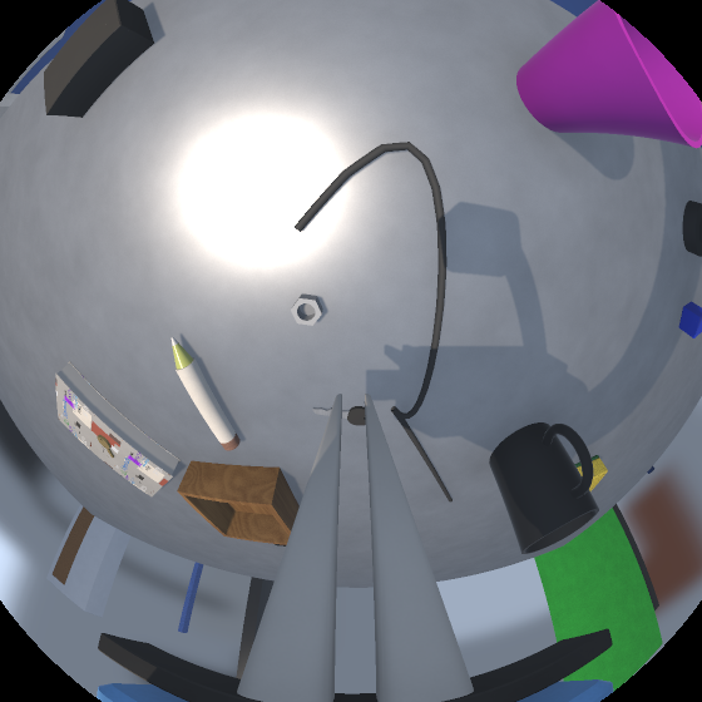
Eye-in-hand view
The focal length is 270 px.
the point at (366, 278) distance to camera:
15.0 centimetres.
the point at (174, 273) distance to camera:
14.6 centimetres.
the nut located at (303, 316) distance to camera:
15.9 centimetres.
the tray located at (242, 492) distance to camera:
21.6 centimetres.
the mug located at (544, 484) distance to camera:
16.2 centimetres.
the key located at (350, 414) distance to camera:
19.9 centimetres.
